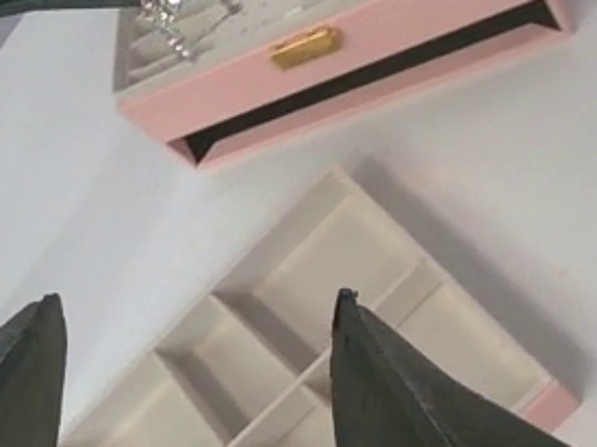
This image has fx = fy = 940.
Looking through the camera, the spot at pixel <16, 250> is about 63.1 cm away.
Between the spot at pixel <407, 100> and the spot at pixel <530, 330>, the one more in the foreground is the spot at pixel <530, 330>.
Along the camera's viewing axis, the spot at pixel <519, 159> is 46.3 cm out.
The spot at pixel <163, 326> is at a depth of 53.3 cm.
The estimated depth of the spot at pixel <496, 170> from the camera is 46.8 cm.
Relative to the camera, the spot at pixel <168, 1> sits at a depth of 17.4 cm.
